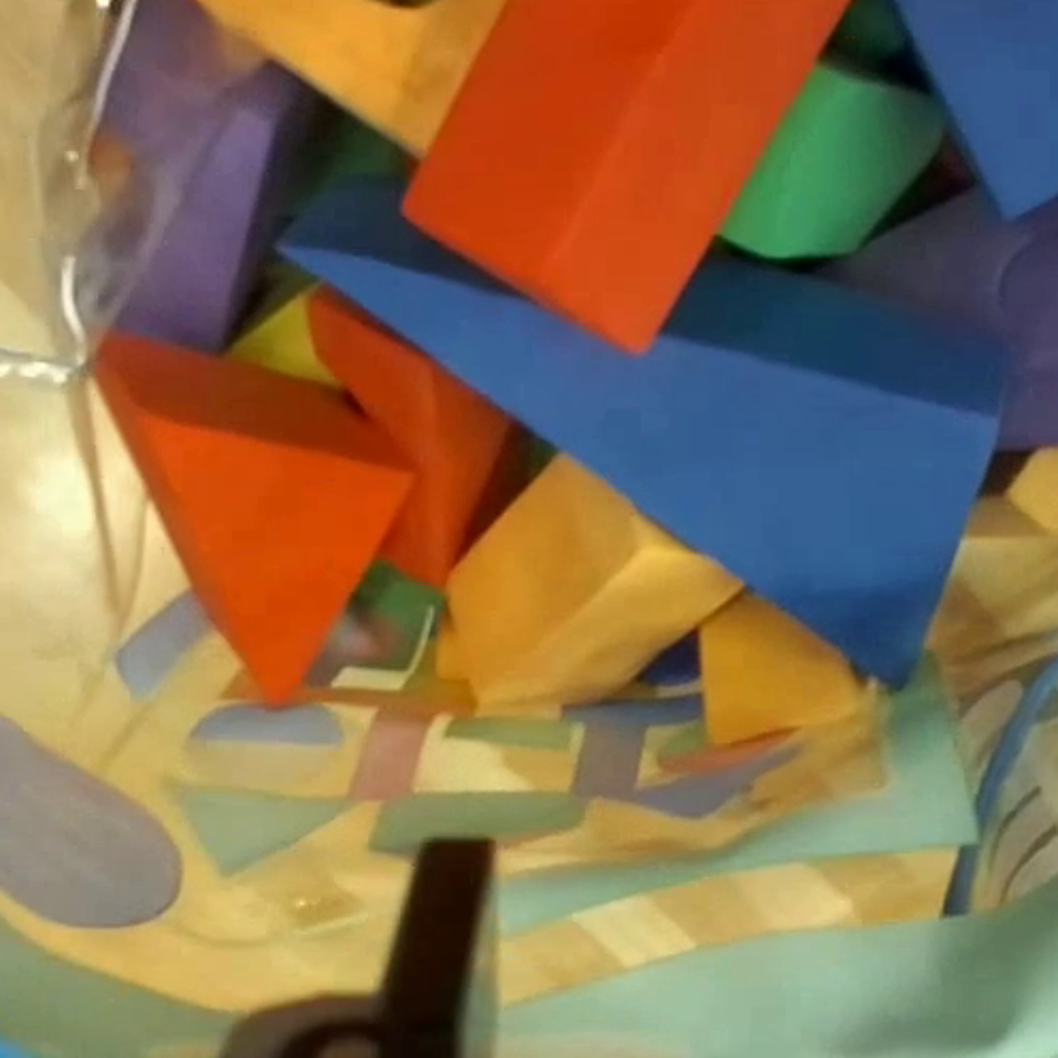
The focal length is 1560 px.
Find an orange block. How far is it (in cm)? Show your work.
Pixel: (567, 586)
Edges: (486, 534), (637, 671)
Size in the image = √((637 - 486)² + (671 - 534)²) = 204 px
Physical size ≈ 4.9 cm
Distance from the camera = focal length · physical size / size in the image = 1560 · 4.9 / 204 = 37.5 cm
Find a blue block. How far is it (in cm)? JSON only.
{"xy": [726, 458], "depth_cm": 31.1}
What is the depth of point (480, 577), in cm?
38.0
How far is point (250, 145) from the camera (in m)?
0.316
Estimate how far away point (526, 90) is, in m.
0.258
